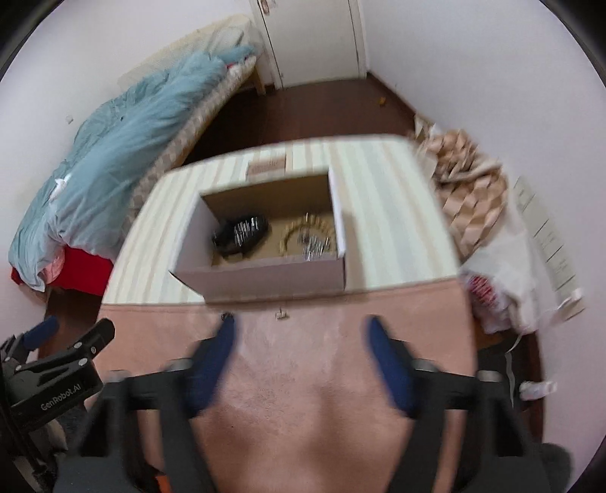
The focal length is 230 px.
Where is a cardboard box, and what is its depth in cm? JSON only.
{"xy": [266, 274], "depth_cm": 22.0}
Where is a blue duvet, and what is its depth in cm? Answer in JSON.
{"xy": [123, 137], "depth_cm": 43.9}
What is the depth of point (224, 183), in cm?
40.0
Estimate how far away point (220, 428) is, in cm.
19.1
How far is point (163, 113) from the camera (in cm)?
56.0
